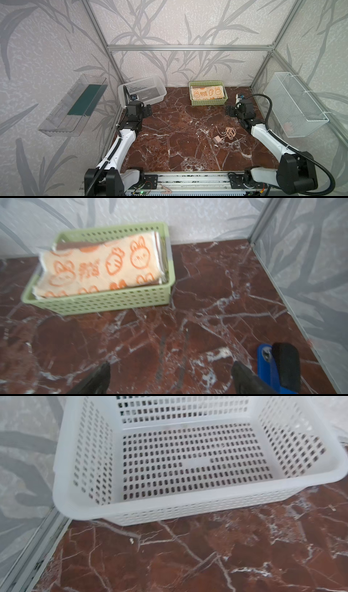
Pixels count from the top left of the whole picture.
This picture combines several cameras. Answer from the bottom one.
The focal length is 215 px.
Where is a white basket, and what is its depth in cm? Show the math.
Location: (80, 446)
Edge pixels: (56, 450), (327, 422)
Apparent size = √((327 − 56)² + (450 − 422)²) = 272 px
Real size ≈ 35.3 cm
Distance = focal length × real size ÷ apparent size = 215 × 35.3 ÷ 272 = 27.9 cm
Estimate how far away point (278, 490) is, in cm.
24.4
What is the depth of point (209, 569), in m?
0.298
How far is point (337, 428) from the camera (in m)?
0.454
